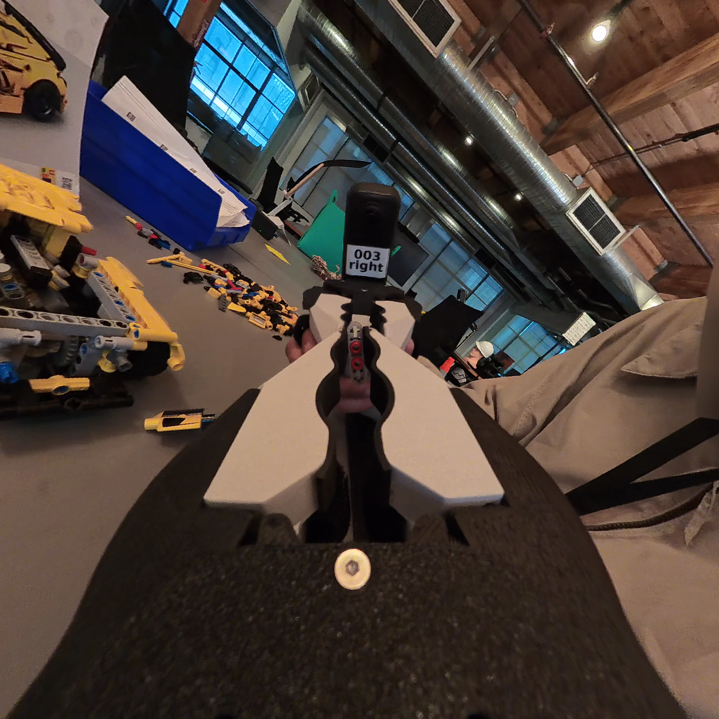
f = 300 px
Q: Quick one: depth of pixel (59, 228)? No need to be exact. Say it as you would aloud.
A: nineteen centimetres
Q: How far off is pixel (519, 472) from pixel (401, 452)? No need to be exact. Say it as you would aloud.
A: three centimetres
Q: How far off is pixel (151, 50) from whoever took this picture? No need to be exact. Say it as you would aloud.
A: one hundred six centimetres
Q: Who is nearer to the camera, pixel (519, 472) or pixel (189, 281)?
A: pixel (519, 472)
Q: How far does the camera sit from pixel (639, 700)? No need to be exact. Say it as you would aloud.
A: four centimetres
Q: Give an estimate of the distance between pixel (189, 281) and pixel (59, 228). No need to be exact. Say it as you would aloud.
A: twenty-one centimetres
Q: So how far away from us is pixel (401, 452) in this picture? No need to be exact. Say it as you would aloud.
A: seven centimetres
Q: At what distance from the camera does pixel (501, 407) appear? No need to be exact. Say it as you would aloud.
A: forty centimetres
